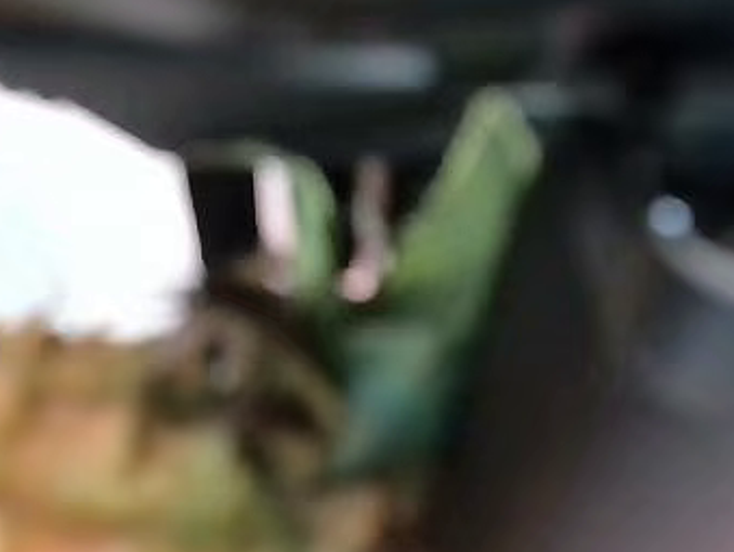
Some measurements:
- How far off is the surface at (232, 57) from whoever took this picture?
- 55 millimeters
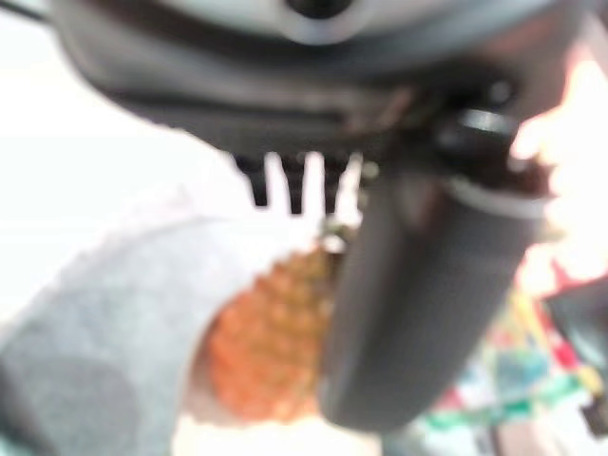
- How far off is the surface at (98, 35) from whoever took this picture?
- 43 millimeters
